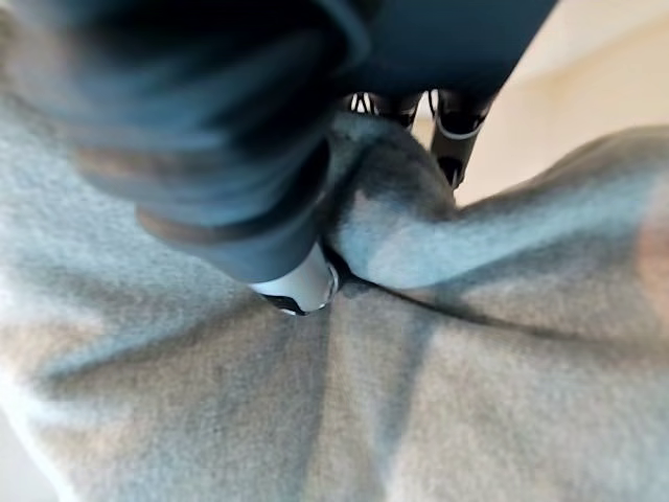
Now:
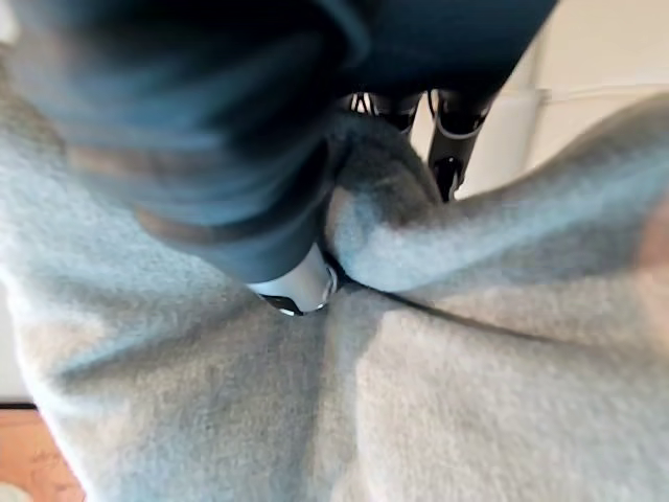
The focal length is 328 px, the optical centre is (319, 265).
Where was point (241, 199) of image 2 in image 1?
on the gripper
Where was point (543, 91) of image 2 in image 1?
hidden
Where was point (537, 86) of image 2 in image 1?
hidden
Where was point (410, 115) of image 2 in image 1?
on the gripper
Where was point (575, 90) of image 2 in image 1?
hidden
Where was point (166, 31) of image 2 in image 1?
on the gripper
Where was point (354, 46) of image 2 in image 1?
on the gripper
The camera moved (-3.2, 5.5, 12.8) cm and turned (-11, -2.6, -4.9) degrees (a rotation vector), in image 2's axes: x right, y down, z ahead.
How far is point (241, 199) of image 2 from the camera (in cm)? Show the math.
In image 1: it moves with the camera, so can't triangulate
Depth ≈ 6.3 cm
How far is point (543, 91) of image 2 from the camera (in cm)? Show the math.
In image 1: hidden, so can't triangulate
Depth ≈ 50.5 cm
